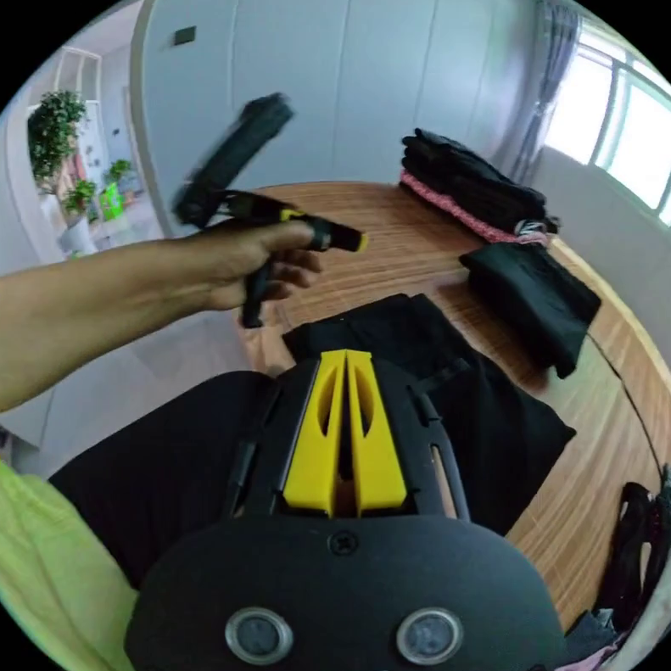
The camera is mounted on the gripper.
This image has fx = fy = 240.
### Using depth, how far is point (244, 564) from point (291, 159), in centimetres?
137 centimetres

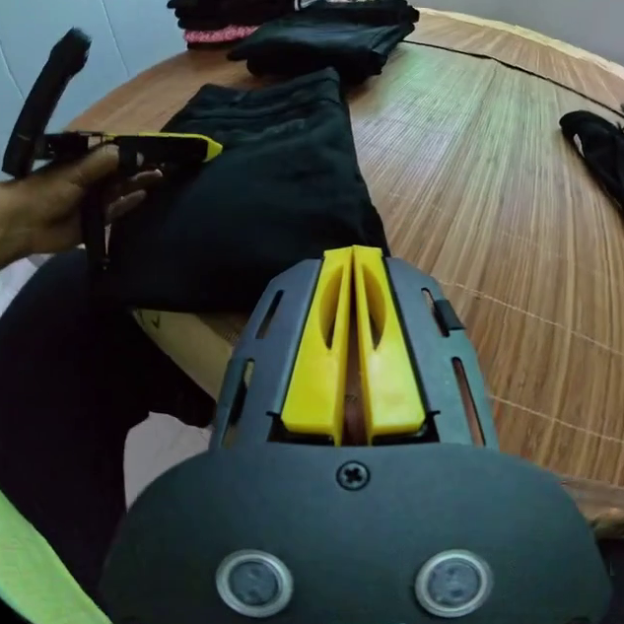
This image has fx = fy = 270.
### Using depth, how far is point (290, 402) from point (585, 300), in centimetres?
25 centimetres

